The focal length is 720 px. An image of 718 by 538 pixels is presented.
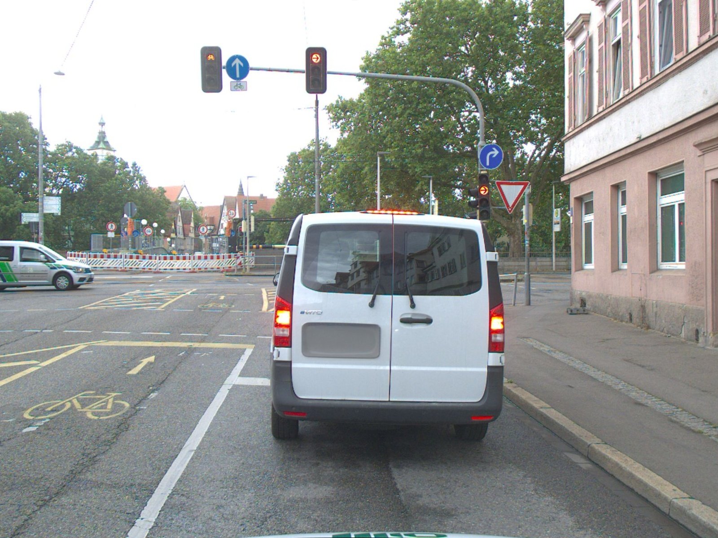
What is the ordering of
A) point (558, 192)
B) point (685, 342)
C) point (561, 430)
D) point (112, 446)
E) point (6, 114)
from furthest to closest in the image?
point (6, 114) → point (558, 192) → point (685, 342) → point (561, 430) → point (112, 446)

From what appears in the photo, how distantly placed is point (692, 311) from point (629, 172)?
355 cm

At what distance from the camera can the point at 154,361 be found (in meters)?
10.8

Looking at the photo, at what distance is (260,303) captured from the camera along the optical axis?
2313 cm

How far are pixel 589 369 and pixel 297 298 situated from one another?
6.66m

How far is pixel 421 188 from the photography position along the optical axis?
160 ft

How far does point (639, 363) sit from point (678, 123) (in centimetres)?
415

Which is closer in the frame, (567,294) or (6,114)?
(567,294)

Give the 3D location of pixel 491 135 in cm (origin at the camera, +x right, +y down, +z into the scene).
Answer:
(777, -748, 4246)

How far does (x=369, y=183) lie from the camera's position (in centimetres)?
4422

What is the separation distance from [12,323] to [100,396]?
9.13 m

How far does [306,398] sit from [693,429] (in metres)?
4.03

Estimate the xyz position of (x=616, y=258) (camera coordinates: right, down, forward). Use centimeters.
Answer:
(536, -22, 1517)

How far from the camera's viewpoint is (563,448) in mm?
6397

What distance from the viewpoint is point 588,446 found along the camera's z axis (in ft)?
20.0

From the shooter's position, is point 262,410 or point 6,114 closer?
point 262,410

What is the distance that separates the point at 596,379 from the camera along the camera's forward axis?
9.68 metres

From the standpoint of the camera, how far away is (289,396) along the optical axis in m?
5.08

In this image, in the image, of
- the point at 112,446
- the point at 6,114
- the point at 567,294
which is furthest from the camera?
the point at 6,114

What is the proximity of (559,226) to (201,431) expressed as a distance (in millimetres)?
14305

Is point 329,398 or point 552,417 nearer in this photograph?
point 329,398

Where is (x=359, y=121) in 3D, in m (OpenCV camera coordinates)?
(0.01, -8.48, 43.74)

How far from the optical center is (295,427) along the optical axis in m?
5.07
